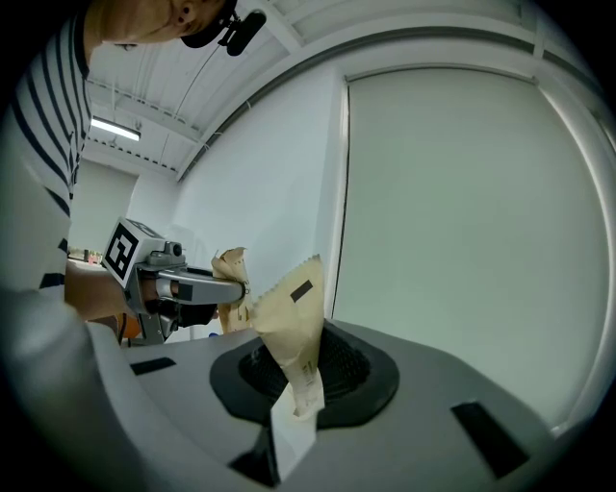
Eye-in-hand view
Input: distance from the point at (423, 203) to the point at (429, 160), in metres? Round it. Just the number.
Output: 0.19
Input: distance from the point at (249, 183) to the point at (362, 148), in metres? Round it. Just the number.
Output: 0.58
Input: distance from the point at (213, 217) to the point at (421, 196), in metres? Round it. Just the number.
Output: 1.15
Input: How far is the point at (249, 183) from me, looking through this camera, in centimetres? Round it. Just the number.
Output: 69
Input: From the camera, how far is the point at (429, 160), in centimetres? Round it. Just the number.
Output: 40
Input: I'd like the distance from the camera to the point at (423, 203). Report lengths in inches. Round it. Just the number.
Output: 16
